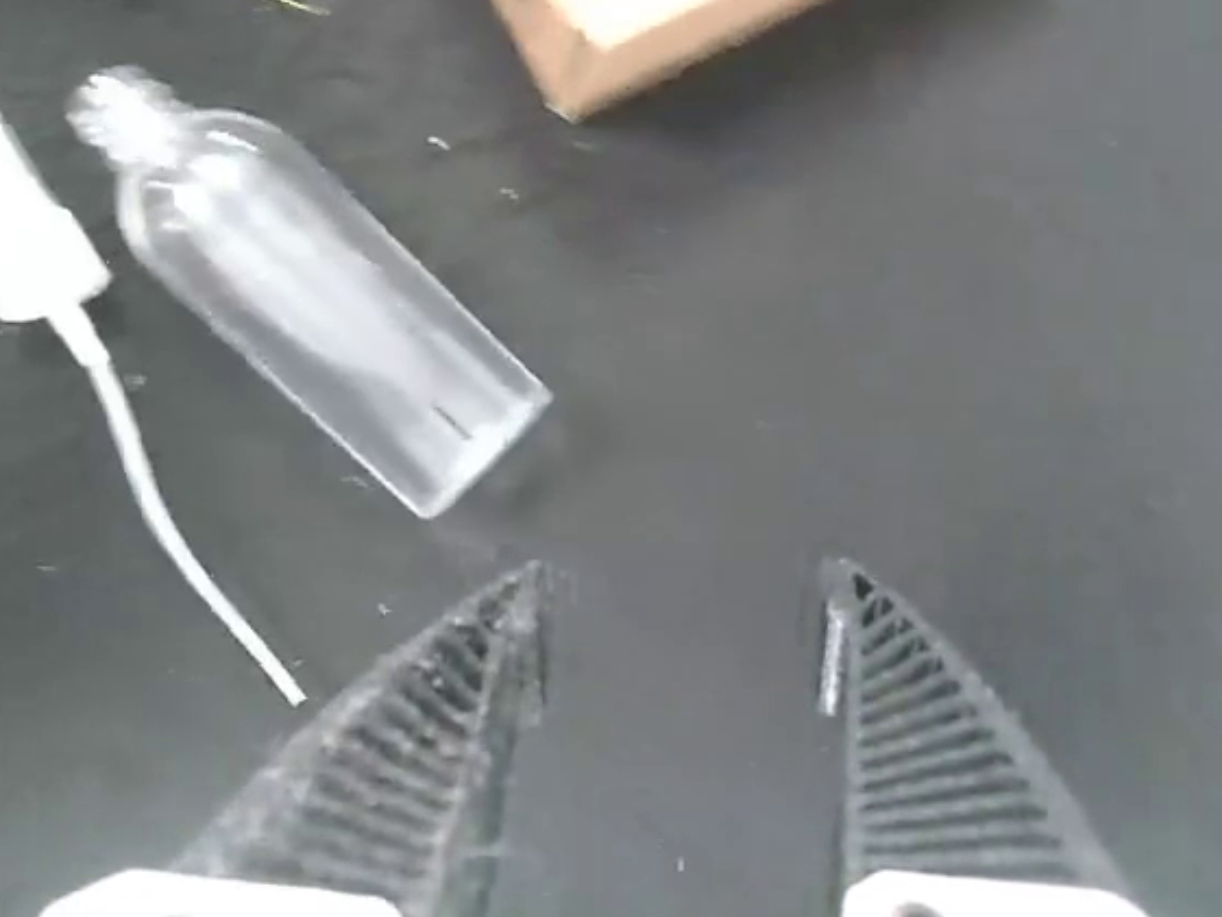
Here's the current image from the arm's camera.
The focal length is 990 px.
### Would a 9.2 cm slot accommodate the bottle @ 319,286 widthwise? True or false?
true

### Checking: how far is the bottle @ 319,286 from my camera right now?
roughly 22.9 cm

